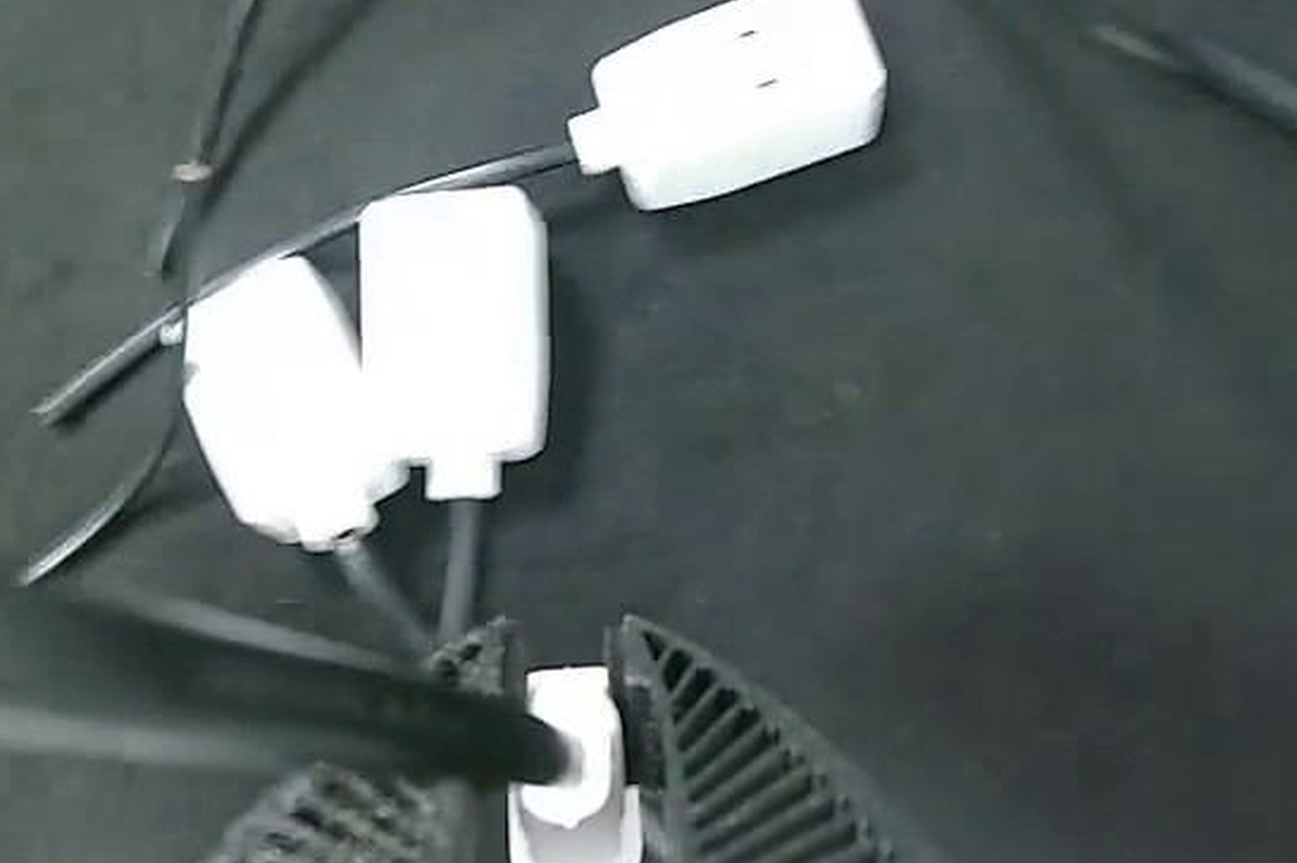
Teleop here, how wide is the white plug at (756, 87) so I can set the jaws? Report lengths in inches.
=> 1.3in
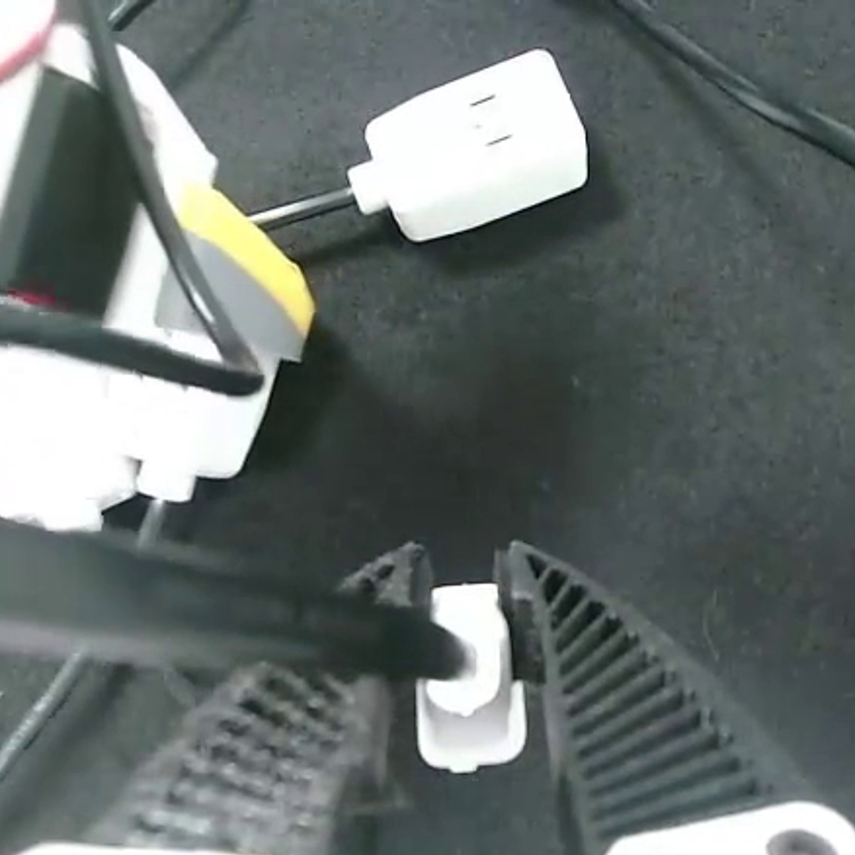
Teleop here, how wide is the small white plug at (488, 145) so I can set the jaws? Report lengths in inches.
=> 1.3in
